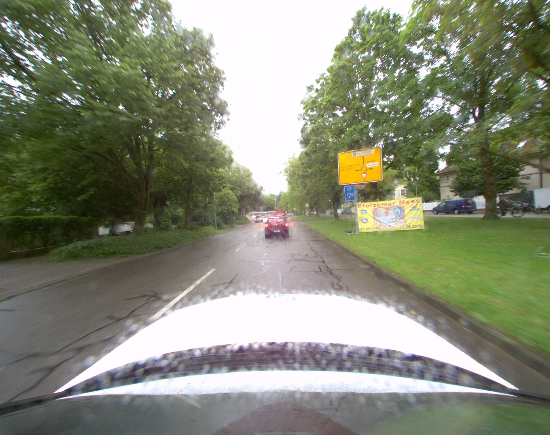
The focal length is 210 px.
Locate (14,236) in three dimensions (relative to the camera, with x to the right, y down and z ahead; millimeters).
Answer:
(-11611, 853, 9046)

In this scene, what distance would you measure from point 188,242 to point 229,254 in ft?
24.5

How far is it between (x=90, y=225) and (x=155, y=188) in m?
4.36

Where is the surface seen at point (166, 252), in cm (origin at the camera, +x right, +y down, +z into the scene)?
(-571, 181, 1047)

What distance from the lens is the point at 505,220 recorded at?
1121cm

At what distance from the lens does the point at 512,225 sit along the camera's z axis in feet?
31.8

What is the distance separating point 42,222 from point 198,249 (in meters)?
7.47

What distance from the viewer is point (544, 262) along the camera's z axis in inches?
174

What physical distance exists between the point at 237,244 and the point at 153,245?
14.6 feet

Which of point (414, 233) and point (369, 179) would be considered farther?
point (369, 179)

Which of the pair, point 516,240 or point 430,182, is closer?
point 516,240

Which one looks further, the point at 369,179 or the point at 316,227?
the point at 316,227

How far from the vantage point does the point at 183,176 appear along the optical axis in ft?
57.1

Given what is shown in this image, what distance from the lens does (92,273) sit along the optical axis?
6.68 metres

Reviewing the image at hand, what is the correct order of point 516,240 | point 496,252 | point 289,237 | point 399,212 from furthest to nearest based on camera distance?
1. point 289,237
2. point 399,212
3. point 516,240
4. point 496,252

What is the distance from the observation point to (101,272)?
21.8 feet

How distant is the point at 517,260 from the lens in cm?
468

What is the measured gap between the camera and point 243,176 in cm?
4021

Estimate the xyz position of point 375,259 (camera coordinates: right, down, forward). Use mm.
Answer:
(2838, 1269, 6076)

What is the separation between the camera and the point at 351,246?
8.41 meters

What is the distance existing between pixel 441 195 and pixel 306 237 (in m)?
44.5

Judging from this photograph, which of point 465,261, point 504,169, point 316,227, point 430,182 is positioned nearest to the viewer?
point 465,261

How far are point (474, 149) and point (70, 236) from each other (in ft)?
64.8
